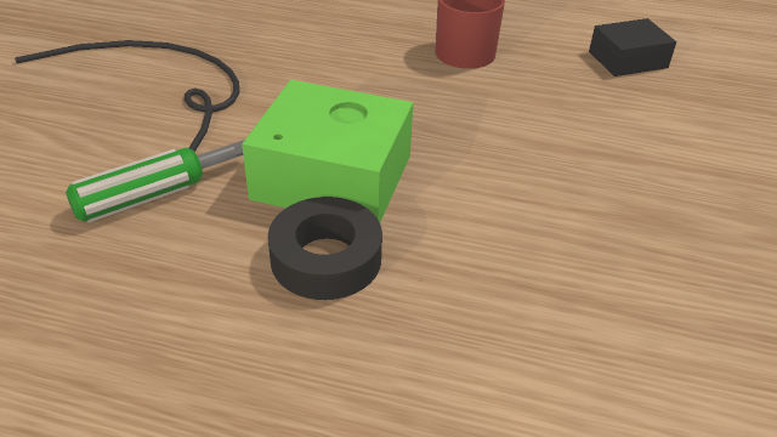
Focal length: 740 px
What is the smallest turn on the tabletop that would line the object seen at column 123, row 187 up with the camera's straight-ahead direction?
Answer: ~55°.
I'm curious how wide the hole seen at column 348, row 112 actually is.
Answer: ~0.023 m.
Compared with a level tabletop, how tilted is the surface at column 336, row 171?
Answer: ~90°.
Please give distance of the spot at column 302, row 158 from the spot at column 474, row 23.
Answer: ~0.201 m.
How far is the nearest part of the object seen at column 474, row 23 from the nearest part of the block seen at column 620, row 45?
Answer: ~0.075 m.
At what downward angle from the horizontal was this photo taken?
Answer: ~42°.
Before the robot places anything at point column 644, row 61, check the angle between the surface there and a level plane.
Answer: ~90°.
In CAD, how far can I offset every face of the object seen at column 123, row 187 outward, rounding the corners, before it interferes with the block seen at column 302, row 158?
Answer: ~0.012 m.
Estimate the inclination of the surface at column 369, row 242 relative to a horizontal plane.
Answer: ~0°.
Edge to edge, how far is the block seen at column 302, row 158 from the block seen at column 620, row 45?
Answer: ~0.190 m.
